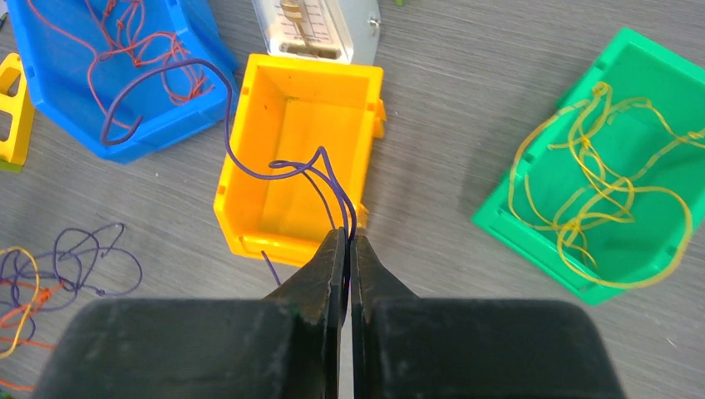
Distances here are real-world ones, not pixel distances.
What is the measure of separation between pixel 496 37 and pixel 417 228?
21.0 centimetres

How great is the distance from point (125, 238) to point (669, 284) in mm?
540

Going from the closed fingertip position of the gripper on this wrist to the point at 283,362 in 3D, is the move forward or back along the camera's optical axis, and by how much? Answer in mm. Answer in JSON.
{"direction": "back", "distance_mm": 112}

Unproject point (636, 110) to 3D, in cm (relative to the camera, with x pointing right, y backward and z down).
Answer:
(24.9, -31.4, -7.9)

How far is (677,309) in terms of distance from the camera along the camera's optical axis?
310 millimetres

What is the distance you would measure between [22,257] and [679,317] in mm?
678

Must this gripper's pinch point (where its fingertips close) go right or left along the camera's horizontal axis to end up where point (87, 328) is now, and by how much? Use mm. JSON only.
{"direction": "left", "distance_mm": 21}

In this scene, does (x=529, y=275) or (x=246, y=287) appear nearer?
(x=529, y=275)

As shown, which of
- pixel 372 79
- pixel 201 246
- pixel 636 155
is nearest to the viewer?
pixel 372 79

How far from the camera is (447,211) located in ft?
1.15

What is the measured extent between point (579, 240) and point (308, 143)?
273 millimetres

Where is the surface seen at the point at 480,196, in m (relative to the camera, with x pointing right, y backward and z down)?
(0.122, -0.346, -0.004)

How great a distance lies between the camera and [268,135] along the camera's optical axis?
35.4 centimetres

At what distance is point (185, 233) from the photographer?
0.39 metres

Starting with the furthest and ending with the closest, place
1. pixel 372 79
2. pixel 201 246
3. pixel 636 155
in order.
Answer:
pixel 201 246 > pixel 636 155 > pixel 372 79

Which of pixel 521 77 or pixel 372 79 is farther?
pixel 521 77

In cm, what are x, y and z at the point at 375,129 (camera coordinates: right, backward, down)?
(1.9, -33.2, -6.6)

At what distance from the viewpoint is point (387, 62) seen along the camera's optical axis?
0.38m

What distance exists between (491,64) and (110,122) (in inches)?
15.17

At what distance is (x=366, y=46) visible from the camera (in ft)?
1.14

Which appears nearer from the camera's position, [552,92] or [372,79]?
[372,79]

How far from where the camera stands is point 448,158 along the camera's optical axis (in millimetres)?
355

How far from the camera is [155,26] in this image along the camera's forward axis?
1.362 ft

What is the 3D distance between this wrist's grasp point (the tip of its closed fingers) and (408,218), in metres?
0.21

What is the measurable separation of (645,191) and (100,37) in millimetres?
572

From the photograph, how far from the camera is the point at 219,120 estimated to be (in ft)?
1.21

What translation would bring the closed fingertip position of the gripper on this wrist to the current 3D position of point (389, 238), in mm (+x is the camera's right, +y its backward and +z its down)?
(37, -205, 20)
